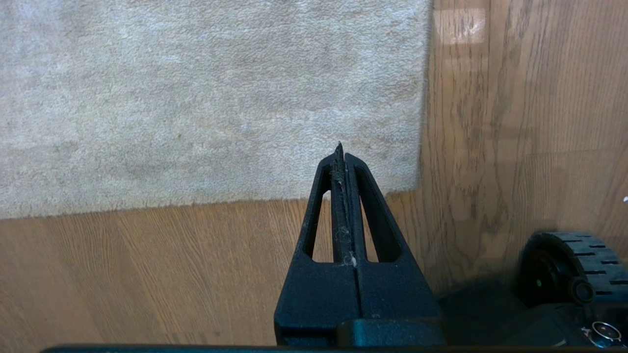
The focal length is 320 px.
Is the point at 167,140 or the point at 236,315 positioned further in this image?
the point at 236,315

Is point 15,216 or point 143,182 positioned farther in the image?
point 15,216

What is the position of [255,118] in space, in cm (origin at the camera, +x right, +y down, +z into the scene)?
(-8.1, -8.8, 43.7)

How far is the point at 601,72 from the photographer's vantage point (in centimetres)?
40.5

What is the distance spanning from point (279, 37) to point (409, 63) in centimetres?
16.6

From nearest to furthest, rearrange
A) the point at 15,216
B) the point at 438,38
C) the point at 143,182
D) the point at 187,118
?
1. the point at 438,38
2. the point at 187,118
3. the point at 143,182
4. the point at 15,216

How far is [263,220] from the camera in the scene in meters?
0.513

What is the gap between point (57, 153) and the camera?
477 mm

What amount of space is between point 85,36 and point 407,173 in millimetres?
465

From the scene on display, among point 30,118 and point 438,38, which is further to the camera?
point 30,118

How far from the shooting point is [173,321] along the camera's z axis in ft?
2.032

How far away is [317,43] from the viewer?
394 mm

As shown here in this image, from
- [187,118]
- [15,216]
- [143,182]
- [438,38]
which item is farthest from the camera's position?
[15,216]

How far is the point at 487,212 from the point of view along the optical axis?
49.5cm

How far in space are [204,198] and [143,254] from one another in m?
0.177

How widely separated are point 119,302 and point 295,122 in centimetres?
49.9

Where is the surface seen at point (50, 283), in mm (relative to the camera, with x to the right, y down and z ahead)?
(-501, 189, 599)

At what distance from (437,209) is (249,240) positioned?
1.009 feet

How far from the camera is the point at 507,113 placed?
0.431 m

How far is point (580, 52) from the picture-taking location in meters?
0.397

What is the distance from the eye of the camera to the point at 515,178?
0.470 metres

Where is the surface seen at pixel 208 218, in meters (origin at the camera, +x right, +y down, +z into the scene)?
(-0.173, 0.057, 0.517)

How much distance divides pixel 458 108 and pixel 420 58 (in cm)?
9.2
